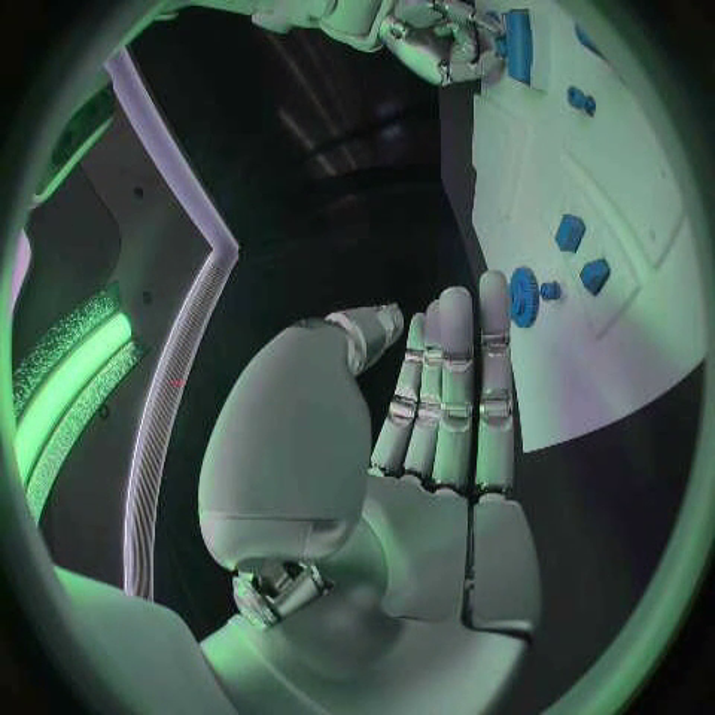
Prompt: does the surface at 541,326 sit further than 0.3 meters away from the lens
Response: no

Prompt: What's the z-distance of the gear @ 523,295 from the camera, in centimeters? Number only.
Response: 18.6

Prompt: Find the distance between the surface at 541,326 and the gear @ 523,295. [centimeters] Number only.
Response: 3.6

